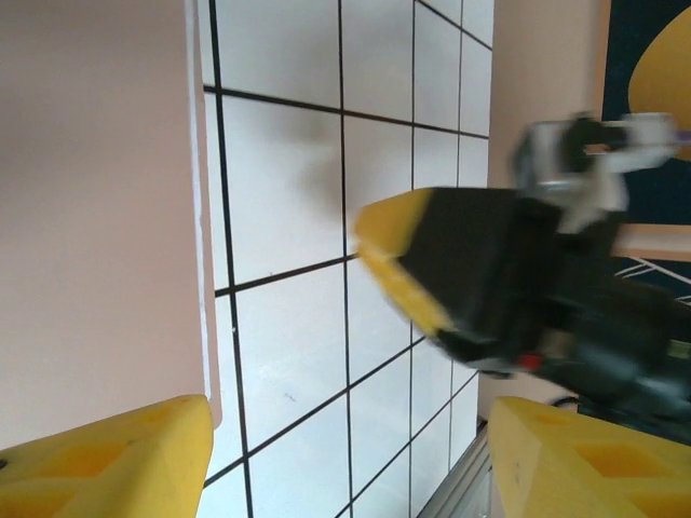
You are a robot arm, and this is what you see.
Operator: How far from the camera would you say point (126,350) is?
Robot: 0.182 metres
Operator: the camera and point (170,45) less than 0.45 metres apart?
Robot: yep
Operator: From the white paper files @ (200,217), how far is point (114,251)?
Robot: 0.043 metres
Operator: Give me the range from the camera to point (460,301).
Robot: 0.159 metres
